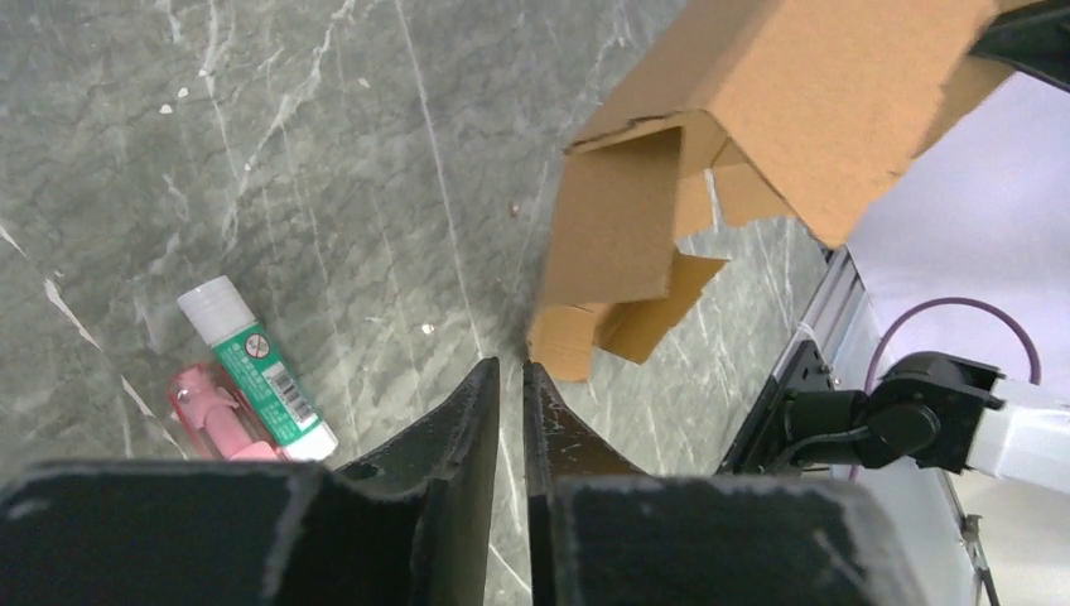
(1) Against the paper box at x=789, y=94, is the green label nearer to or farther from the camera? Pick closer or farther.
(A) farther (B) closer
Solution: (A)
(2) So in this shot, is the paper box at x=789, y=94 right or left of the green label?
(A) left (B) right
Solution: (B)
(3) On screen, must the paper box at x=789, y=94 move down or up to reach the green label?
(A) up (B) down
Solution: (B)
